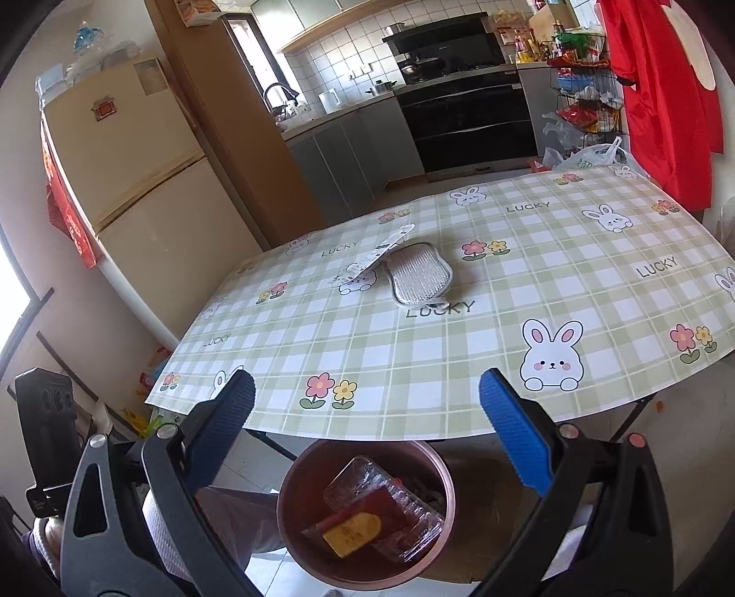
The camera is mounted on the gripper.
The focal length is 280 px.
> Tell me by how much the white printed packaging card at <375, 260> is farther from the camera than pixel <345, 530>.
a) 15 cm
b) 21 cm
a)
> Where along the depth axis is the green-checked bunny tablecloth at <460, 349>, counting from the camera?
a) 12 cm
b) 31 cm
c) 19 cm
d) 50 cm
b)
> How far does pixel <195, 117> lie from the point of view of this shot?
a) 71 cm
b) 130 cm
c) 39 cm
a)
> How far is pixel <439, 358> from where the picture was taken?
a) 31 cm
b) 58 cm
a)
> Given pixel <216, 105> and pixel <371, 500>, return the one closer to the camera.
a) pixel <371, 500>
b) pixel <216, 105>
a)
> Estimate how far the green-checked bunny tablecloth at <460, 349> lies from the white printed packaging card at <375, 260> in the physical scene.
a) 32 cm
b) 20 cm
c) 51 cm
b)
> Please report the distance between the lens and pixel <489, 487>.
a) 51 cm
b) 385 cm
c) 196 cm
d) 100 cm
a)
